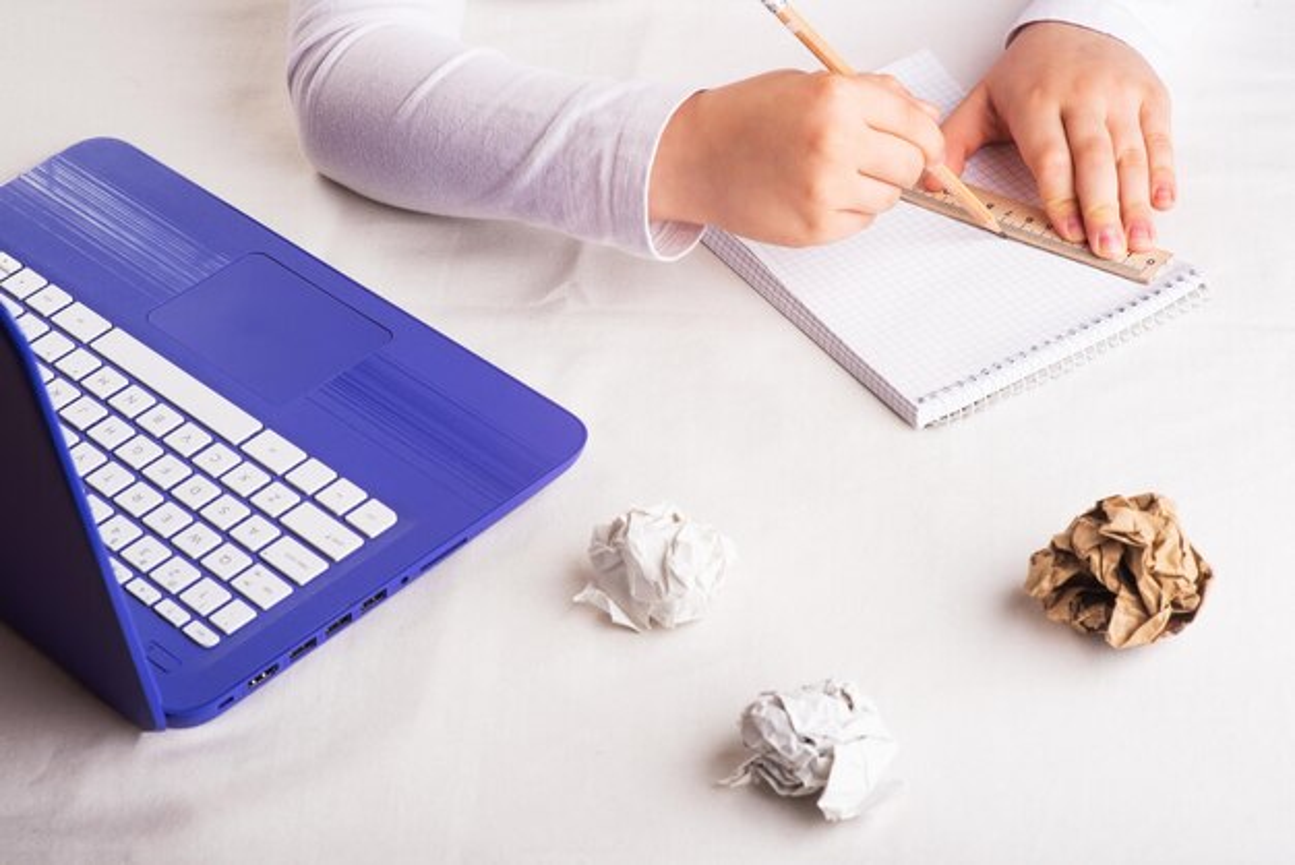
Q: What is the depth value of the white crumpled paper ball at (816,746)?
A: 83.5cm
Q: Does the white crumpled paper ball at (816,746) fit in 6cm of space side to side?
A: yes
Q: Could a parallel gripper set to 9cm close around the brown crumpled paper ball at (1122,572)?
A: yes
